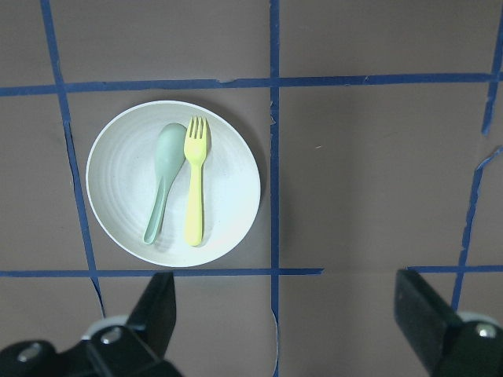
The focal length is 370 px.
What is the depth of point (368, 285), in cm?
48.0
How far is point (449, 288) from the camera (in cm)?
47.9
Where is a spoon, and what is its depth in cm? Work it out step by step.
Pixel: (170, 157)
Edges: (159, 230), (174, 123)
Span in the image = √((174 − 159)² + (230 − 123)²) = 108 px
Actual span ≈ 13.2 cm
Distance from the camera = focal length × actual span / span in the image = 370 × 13.2 / 108 = 45.2 cm
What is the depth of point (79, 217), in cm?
46.0
